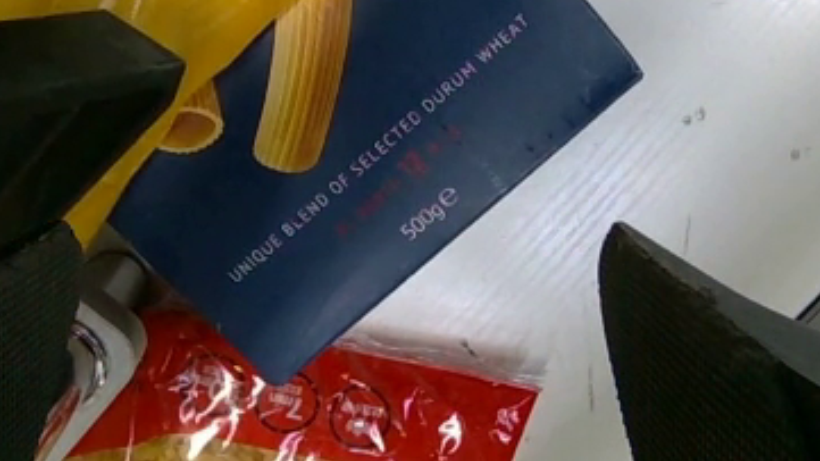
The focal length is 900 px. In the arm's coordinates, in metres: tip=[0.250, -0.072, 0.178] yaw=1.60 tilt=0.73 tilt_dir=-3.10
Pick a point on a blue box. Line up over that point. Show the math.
Blue box: at (394, 62)
Going straight down, the gripper lands at: (351, 148)
Offset right in the picture ~ 0.012 m
Offset up in the picture ~ 0.024 m
Picture right, in the arm's axes = (cos(yaw), sin(yaw)) = (cos(1.60), sin(1.60)) = (-0.029, 1.000)
Picture up, in the arm's axes = (-sin(yaw), cos(yaw)) = (-1.000, -0.029)
Move = offset right * picture right + offset up * picture up = 0.012 * (-0.029, 1.000) + 0.024 * (-1.000, -0.029) = (-0.024, 0.011) m
Goal = tip + move = (0.250, -0.072) + (-0.024, 0.011) = (0.226, -0.061) m
Length of the move = sqrt((-0.024)**2 + 0.011**2) = 0.026 m
Lined up before the move (within 0.02 m)? 0.026 >= 0.02, so no
